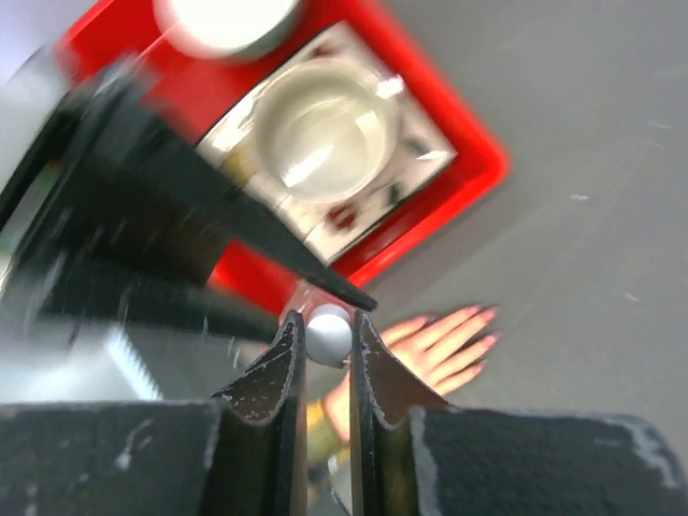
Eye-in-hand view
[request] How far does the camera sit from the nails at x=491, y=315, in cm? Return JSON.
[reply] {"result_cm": 44.3}
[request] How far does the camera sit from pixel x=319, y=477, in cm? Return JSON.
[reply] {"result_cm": 6.5}
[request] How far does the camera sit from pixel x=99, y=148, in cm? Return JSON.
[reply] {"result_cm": 11.4}
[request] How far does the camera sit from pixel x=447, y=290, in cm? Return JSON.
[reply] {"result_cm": 45.5}
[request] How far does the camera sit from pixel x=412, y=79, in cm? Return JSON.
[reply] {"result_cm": 40.1}
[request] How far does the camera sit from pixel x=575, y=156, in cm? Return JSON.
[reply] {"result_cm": 44.1}
